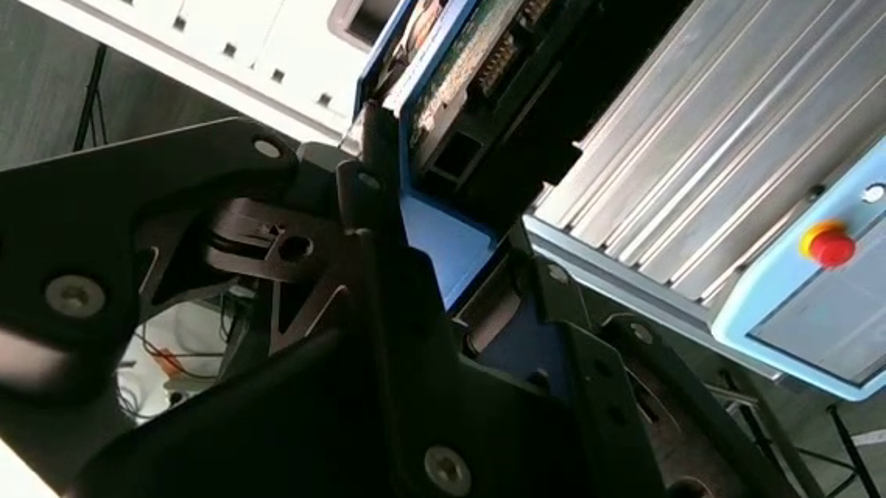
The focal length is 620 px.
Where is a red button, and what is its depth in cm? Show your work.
Pixel: (830, 245)
Opposite edges: (814, 224), (839, 266)
Size in the image = sqrt((839 - 814)^2 + (266 - 224)^2) = 49 px
Physical size: about 3.6 cm
Distance = focal length * physical size / size in the image = 620 * 3.6 / 49 = 45.6 cm
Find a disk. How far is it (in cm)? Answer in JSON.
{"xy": [511, 22], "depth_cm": 11.4}
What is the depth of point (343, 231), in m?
0.103
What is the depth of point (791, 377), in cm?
59.5
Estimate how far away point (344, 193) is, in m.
0.109
